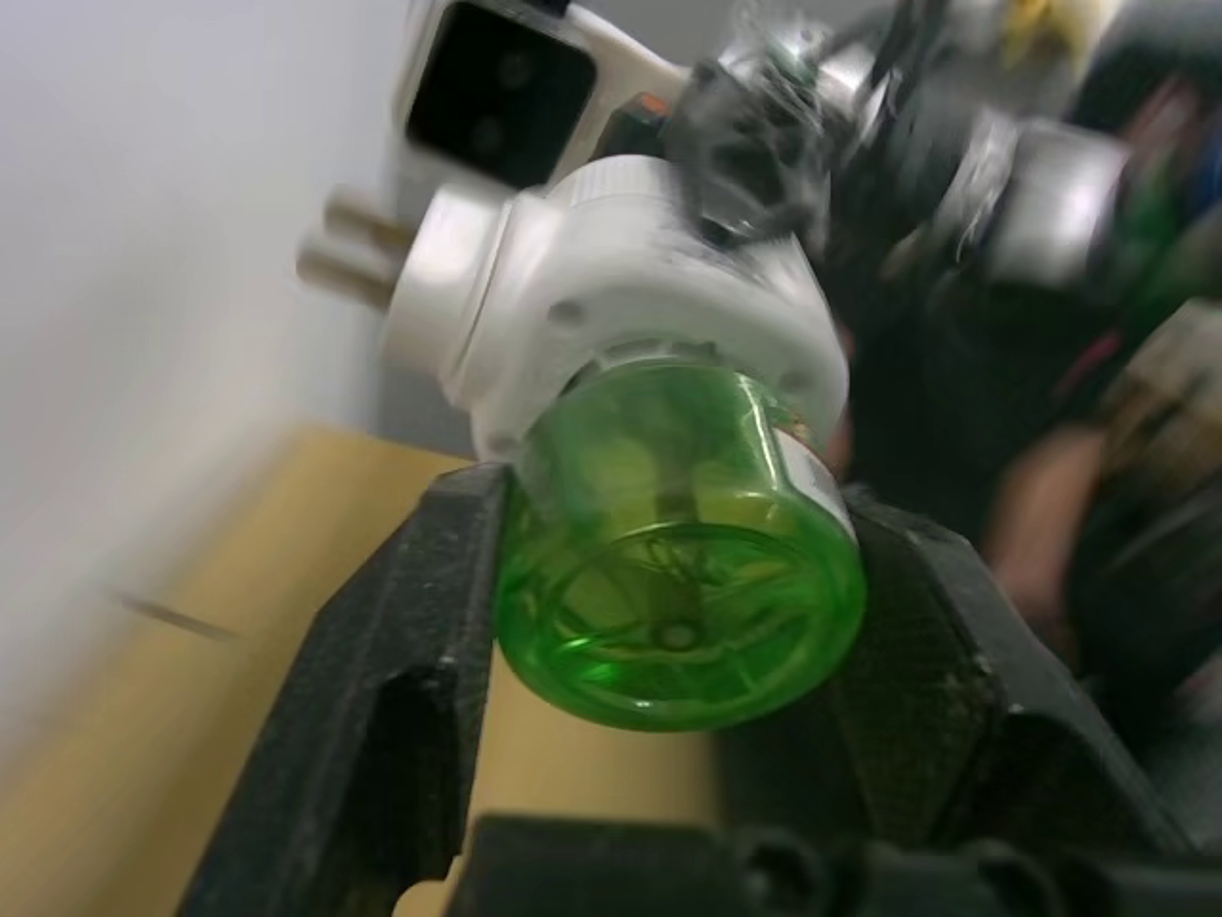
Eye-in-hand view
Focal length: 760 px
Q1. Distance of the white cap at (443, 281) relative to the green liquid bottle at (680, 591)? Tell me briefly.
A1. Somewhere around 2.3 inches.

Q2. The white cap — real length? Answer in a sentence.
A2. That's around 1.1 inches.

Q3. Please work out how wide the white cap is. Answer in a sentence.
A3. It's about 0.5 inches across.

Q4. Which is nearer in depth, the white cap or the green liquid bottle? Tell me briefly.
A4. The green liquid bottle, I think.

